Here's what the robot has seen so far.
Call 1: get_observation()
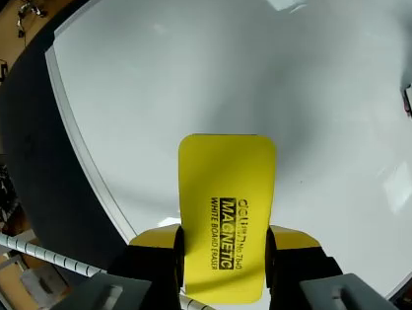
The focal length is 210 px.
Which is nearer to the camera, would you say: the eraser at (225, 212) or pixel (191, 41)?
Depth-wise, of the eraser at (225, 212) and pixel (191, 41), the nearer is the eraser at (225, 212).

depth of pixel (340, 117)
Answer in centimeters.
Pixel (340, 117) appears at a camera distance of 16.4 centimeters.

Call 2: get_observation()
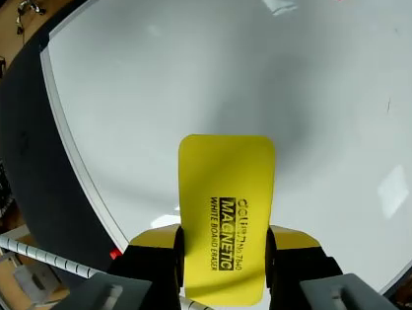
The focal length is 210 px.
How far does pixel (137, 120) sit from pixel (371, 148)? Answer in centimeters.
The distance of pixel (371, 148) from pixel (137, 120) is about 24.8 centimeters.

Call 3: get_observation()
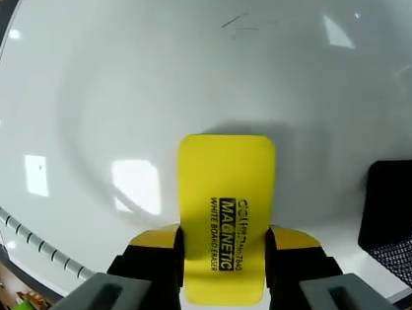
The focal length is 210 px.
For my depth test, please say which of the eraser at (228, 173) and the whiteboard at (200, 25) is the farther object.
Between the eraser at (228, 173) and the whiteboard at (200, 25), the object deeper in the scene is the whiteboard.

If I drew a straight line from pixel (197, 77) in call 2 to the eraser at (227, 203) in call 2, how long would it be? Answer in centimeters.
The estimated distance from the eraser at (227, 203) in call 2 to pixel (197, 77) in call 2 is 13.0 centimeters.

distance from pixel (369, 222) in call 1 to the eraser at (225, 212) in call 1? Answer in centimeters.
From pixel (369, 222) in call 1 to the eraser at (225, 212) in call 1 it is 18.7 centimeters.

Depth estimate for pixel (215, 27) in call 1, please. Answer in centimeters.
The camera is separated from pixel (215, 27) in call 1 by 17.0 centimeters.

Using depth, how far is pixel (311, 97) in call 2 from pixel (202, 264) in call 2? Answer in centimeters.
Going straight from pixel (311, 97) in call 2 to pixel (202, 264) in call 2 covers 17.2 centimeters.

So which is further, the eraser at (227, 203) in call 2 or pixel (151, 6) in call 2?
Checking the eraser at (227, 203) in call 2 against pixel (151, 6) in call 2, the farther from the camera turns out to be pixel (151, 6) in call 2.

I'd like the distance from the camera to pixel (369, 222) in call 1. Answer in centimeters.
From the lens, pixel (369, 222) in call 1 is about 16.7 centimeters away.

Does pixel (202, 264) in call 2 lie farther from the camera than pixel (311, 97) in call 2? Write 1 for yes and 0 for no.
0

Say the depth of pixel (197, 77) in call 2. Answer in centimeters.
The photo places pixel (197, 77) in call 2 at a depth of 18.3 centimeters.

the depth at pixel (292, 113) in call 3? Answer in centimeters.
Pixel (292, 113) in call 3 lies at roughly 12.5 centimeters from the camera.

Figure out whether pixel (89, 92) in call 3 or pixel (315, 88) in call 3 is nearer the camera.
Of pixel (315, 88) in call 3 and pixel (89, 92) in call 3, the lower depth value goes to pixel (315, 88) in call 3.

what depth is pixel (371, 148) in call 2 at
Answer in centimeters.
The distance from the camera to pixel (371, 148) in call 2 is 17.3 centimeters.

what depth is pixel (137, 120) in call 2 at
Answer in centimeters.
Pixel (137, 120) in call 2 lies at roughly 19.0 centimeters from the camera.

